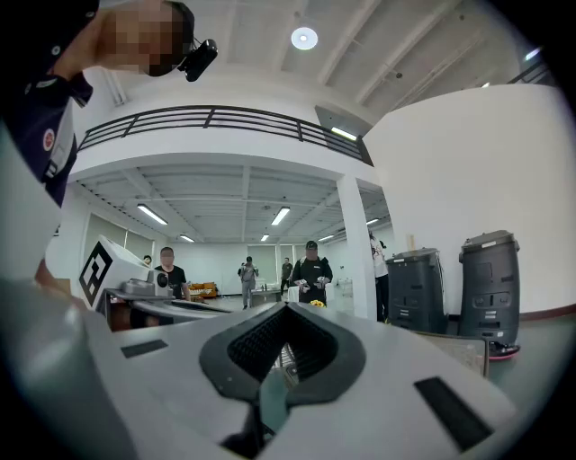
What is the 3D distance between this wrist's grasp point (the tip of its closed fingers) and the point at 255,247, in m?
5.18

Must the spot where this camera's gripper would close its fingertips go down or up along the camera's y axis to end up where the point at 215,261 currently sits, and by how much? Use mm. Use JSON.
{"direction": "down", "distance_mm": 1073}

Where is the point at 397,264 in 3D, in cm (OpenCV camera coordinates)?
(115.5, 32.1, 118.9)

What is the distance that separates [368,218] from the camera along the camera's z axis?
4120 millimetres

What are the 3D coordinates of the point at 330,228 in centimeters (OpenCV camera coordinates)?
(156.5, -20.5, 482.9)

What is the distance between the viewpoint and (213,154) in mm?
1253

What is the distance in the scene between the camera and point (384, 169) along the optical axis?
198.9 centimetres

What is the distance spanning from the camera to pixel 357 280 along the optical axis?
156.6cm

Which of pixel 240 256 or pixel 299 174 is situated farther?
pixel 240 256

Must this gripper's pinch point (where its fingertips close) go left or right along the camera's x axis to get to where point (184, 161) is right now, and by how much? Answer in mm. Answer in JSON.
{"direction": "left", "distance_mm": 1179}

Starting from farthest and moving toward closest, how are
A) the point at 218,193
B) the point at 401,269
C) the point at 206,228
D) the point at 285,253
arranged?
the point at 285,253
the point at 206,228
the point at 218,193
the point at 401,269

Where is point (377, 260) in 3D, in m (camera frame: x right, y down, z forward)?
(1.221, 0.365, 1.637)

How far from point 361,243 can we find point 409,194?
1.17 metres

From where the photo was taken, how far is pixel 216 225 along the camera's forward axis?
3.98m

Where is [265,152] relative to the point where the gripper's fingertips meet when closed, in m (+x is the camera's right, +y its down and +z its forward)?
(-0.251, -1.016, 1.328)

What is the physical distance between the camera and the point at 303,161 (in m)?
1.59

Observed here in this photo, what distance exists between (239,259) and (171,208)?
3.32 m

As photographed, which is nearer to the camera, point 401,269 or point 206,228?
point 401,269

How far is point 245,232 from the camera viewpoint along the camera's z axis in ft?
15.91

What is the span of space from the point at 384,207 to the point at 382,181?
6.047 feet

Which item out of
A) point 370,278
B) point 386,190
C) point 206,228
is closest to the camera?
point 370,278

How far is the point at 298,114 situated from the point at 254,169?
1.66 metres

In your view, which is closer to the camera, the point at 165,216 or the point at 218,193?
the point at 218,193

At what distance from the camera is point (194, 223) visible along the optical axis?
3.61 m

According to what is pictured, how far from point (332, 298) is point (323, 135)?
4.47 metres

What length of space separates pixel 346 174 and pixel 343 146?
95.7cm

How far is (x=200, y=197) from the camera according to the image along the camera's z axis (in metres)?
2.34
